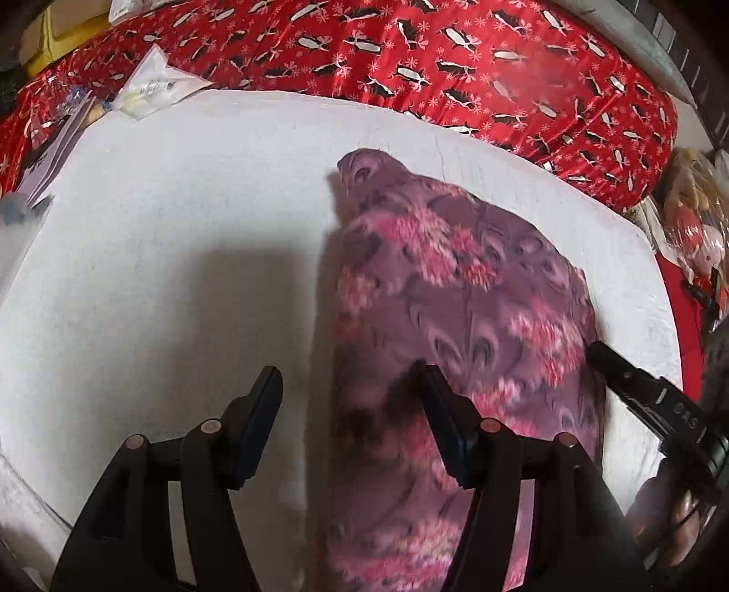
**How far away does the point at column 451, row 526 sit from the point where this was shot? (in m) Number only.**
0.09

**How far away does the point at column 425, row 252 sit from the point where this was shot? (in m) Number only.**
0.14

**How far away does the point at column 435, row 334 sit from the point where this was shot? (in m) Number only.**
0.12

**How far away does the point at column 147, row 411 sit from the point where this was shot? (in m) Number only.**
0.12

